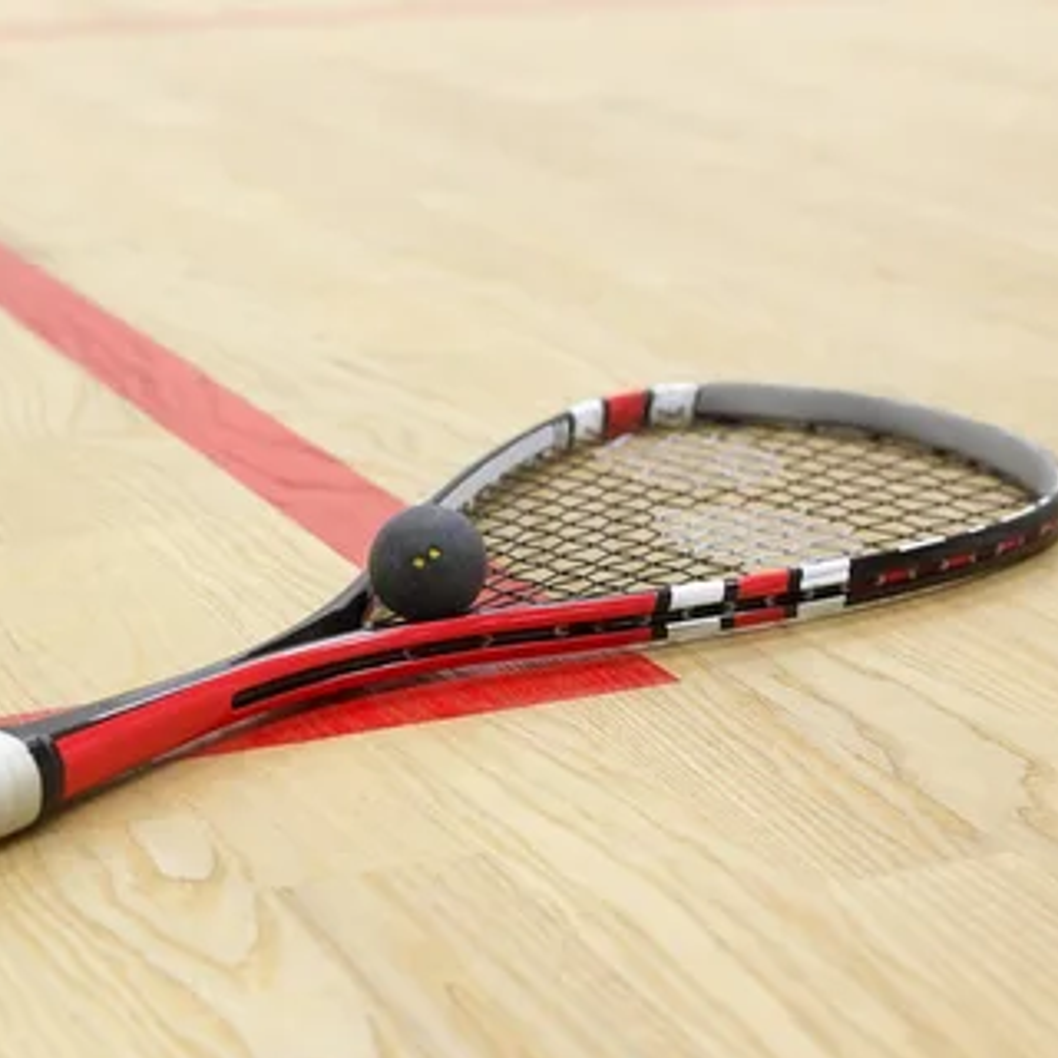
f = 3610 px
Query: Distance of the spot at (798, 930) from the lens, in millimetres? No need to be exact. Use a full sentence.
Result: Measured from the camera, the spot at (798, 930) is 1084 mm away.
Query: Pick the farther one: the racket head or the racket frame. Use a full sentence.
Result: Of the racket head and the racket frame, the one farther from the camera is the racket head.
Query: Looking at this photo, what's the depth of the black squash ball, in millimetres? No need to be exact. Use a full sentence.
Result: As far as I can tell, the black squash ball is 1204 mm from the camera.
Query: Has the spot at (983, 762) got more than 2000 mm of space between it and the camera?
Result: nope
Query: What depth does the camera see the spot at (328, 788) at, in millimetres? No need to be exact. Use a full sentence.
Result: In this image, the depth of the spot at (328, 788) is roughly 1166 mm.
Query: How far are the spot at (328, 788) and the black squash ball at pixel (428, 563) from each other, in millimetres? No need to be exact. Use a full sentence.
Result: Taking depth into account, the spot at (328, 788) and the black squash ball at pixel (428, 563) are 90 mm apart.
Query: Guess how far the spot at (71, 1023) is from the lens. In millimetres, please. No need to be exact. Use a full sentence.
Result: Looking through the camera, the spot at (71, 1023) is about 1040 mm away.
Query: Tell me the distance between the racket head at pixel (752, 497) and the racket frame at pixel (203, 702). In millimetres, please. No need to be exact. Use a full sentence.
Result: The distance separating the racket head at pixel (752, 497) and the racket frame at pixel (203, 702) is roughly 343 mm.
